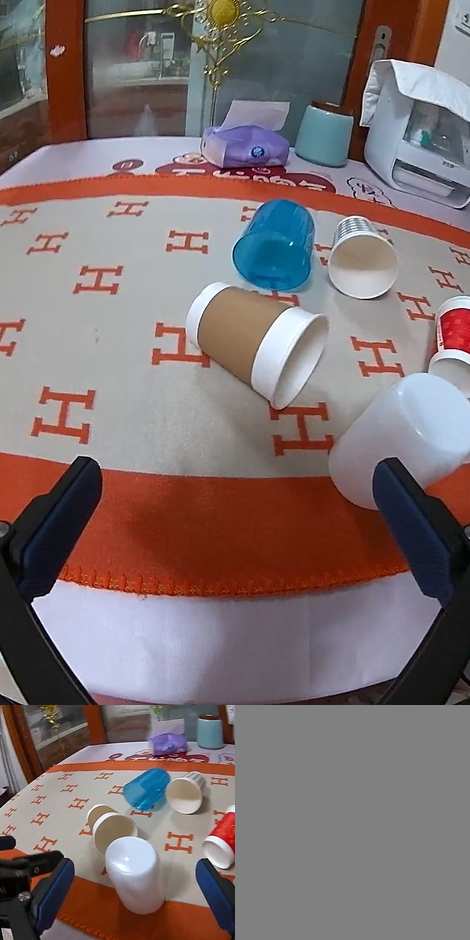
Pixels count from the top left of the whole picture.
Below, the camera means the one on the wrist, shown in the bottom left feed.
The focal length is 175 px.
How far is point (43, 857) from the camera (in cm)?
13.4
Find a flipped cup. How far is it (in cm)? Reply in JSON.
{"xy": [134, 875], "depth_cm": 14.7}
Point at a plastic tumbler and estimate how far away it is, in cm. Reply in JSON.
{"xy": [147, 792], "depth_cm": 33.3}
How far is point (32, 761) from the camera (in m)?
1.21
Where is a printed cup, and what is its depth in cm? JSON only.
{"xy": [231, 839], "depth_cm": 20.0}
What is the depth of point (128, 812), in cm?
36.9
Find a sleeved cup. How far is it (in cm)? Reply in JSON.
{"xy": [113, 828], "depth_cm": 26.2}
